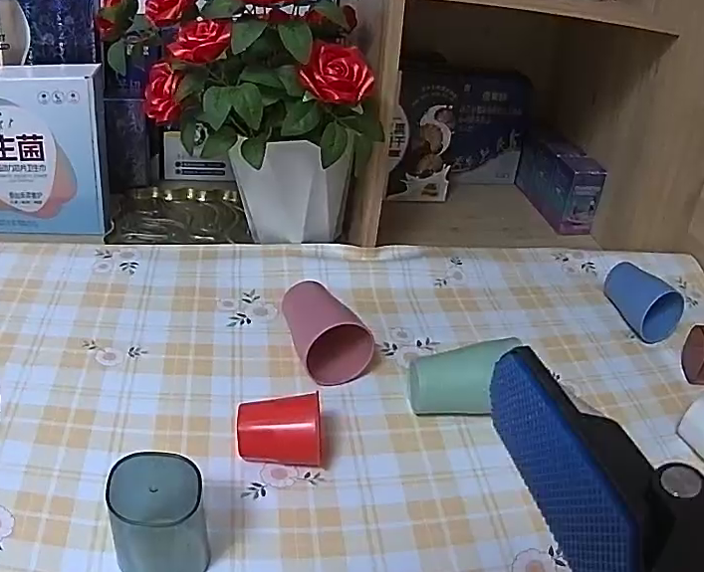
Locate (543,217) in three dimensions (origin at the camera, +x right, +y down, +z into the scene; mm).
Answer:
(332, -107, 1020)

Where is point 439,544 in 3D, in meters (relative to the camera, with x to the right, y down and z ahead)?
(0.076, 0.209, 0.461)

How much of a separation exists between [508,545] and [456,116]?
2.220 ft

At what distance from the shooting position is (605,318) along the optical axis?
2.446 feet

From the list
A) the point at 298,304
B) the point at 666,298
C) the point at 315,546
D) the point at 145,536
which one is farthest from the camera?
the point at 666,298

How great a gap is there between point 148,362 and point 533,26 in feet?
2.84

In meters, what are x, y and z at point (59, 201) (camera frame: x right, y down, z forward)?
(-0.405, -0.110, 0.778)

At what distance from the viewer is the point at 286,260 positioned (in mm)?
772

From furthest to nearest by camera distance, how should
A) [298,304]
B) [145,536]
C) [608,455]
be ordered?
[298,304]
[145,536]
[608,455]

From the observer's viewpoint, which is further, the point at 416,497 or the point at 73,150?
the point at 73,150

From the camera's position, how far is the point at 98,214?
0.80 m

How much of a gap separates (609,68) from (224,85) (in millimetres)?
635

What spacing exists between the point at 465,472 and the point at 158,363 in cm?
31.4

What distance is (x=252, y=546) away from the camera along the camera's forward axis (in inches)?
17.32

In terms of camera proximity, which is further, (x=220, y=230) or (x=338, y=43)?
(x=220, y=230)

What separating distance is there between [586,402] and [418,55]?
2.081 ft

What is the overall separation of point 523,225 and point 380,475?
597mm

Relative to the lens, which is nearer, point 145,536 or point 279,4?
point 145,536

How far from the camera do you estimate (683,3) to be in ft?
2.24

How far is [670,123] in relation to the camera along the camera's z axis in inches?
30.73

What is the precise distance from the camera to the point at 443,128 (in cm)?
95.0

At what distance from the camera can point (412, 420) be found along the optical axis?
577 mm

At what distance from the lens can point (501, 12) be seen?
98.4cm
